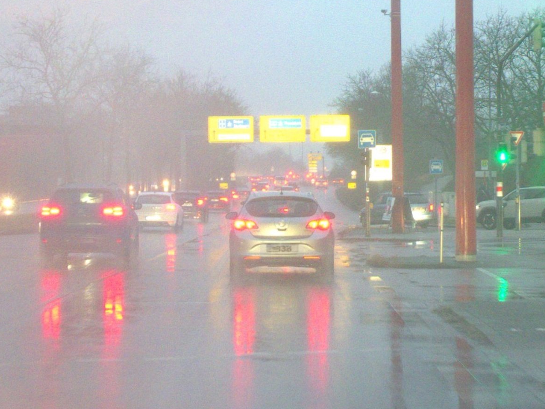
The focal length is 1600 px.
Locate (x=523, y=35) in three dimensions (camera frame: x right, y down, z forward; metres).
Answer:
(2.06, -1.38, 13.06)

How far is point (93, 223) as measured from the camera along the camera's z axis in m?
32.0

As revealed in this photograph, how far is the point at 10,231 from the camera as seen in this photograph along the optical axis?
51781 millimetres

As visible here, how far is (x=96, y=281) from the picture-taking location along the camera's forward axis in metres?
32.0

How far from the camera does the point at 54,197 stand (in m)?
31.9

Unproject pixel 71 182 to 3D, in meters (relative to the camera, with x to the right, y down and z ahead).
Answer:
(-4.01, -0.45, 31.98)

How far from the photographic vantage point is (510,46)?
516 inches

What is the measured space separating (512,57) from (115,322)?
1966cm

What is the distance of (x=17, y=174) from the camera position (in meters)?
51.9

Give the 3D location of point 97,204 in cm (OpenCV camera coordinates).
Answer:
(-349, -1, 3197)

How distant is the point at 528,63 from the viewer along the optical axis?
13042 mm

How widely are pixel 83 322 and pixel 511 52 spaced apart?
20.0 meters

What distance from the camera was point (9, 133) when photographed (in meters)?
51.8

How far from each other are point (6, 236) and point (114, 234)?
2042 centimetres

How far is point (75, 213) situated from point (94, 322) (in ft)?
7.19

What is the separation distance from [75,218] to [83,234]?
1.52ft

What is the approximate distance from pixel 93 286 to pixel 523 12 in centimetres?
2009

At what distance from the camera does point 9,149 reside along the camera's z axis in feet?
170
